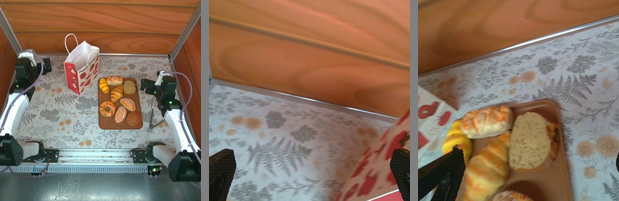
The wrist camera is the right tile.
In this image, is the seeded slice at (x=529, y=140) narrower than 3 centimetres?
no

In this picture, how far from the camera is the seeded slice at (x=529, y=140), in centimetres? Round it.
Roughly 30 centimetres from the viewpoint.

